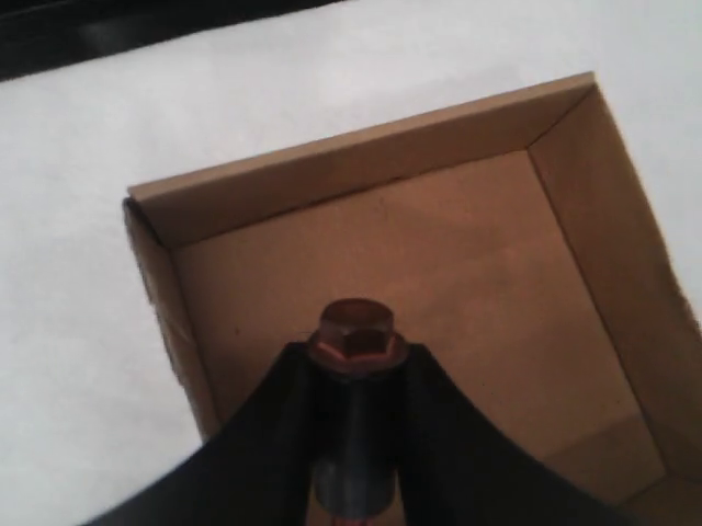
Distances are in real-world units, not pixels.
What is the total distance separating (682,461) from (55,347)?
227 millimetres

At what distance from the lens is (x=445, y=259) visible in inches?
8.56

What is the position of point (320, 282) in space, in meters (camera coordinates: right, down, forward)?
(-0.012, 0.016, 0.203)

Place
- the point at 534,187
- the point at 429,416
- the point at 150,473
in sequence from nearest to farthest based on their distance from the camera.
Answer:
1. the point at 429,416
2. the point at 150,473
3. the point at 534,187

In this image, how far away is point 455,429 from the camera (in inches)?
3.22

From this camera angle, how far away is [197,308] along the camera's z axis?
0.191 m

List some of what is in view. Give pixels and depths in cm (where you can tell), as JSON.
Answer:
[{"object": "copper bolt", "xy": [353, 332], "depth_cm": 9.9}, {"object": "black sleeve", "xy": [351, 466], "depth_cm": 10.5}, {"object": "open cardboard box", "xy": [362, 164]}]

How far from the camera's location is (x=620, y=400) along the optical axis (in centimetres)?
21.6

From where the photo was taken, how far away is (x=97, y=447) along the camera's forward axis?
0.556ft

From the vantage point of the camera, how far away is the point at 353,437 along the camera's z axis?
10.2cm

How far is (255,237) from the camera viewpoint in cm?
20.3

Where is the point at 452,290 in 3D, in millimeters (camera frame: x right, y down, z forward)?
(40, 20, 214)

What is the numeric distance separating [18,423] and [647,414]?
0.740 ft

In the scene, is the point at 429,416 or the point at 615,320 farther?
the point at 615,320

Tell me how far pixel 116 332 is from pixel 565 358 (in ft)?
0.549

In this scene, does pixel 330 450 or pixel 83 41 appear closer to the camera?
pixel 330 450

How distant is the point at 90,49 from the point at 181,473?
0.645 ft

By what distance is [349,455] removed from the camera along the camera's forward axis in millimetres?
104
